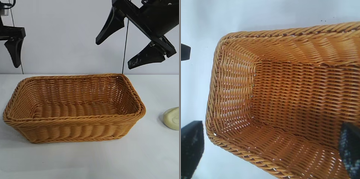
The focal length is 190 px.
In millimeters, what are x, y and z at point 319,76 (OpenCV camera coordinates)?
(76, -21, 296)

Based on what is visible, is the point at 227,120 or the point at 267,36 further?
the point at 227,120

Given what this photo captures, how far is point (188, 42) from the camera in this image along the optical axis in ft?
1.783

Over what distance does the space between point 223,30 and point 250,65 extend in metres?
0.141

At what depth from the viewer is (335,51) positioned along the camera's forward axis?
249 mm

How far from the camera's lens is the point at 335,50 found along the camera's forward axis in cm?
24.4

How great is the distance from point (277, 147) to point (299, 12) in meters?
0.227

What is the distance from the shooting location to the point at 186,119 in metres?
0.518

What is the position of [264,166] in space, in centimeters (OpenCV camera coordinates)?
(-0.8, 9.7, 24.5)

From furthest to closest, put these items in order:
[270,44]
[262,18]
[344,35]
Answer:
[262,18]
[270,44]
[344,35]

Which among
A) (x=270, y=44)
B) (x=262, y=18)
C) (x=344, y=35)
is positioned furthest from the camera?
(x=262, y=18)

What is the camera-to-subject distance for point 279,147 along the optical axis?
284mm

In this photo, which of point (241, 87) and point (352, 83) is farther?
point (241, 87)

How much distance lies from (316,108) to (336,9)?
15.4 centimetres

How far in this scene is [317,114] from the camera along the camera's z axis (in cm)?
29.4

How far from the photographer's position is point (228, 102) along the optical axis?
13.83 inches

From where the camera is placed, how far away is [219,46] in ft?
1.082

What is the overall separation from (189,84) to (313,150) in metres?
0.385

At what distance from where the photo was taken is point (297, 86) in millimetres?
318

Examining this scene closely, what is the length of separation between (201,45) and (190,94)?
0.436 ft

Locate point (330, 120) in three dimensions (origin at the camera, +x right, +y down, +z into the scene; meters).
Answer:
(0.088, 0.045, 0.282)
